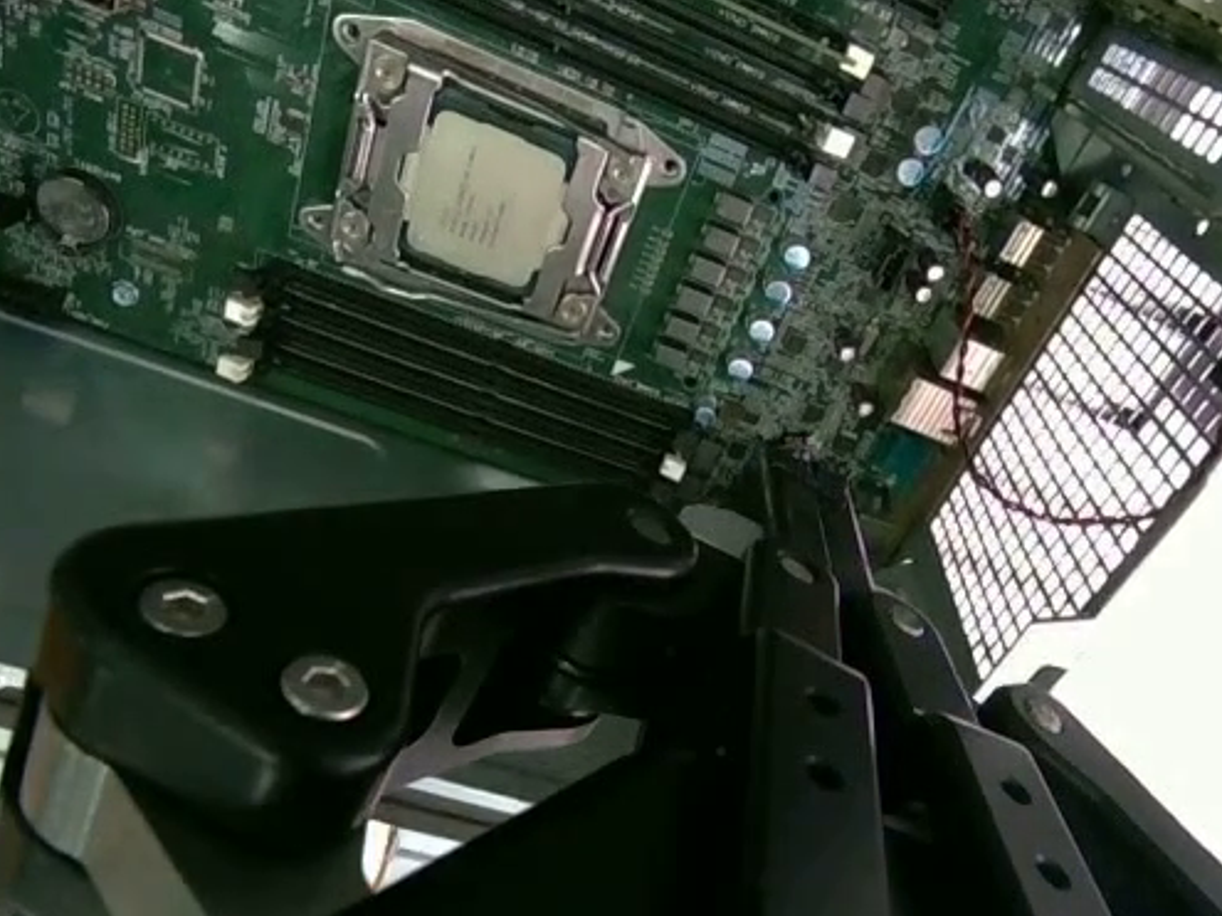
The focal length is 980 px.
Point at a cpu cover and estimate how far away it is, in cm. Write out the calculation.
Pixel: (364, 146)
Endpoints: (424, 300), (522, 68)
Span in pixels = √((522 − 424)² + (300 − 68)²) = 252 px
True span ≈ 7.5 cm
Depth = focal length × true span ÷ span in pixels = 980 × 7.5 ÷ 252 = 29.2 cm
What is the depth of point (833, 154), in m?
0.268
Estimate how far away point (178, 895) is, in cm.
6.8
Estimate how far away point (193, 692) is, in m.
0.069
